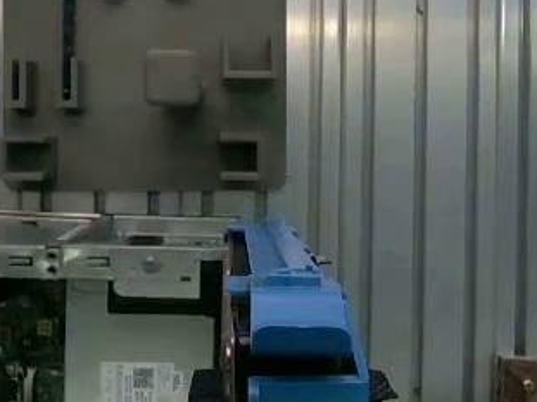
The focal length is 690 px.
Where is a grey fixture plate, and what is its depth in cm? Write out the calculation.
Pixel: (145, 0)
Edge pixels: (4, 43), (284, 43)
Span in the image = 284 - 4 = 280 px
True span ≈ 20.6 cm
Depth = focal length · true span / span in the image = 690 · 20.6 / 280 = 50.8 cm
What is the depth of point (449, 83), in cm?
51.8
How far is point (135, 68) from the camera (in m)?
0.504
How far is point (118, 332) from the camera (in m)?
0.350
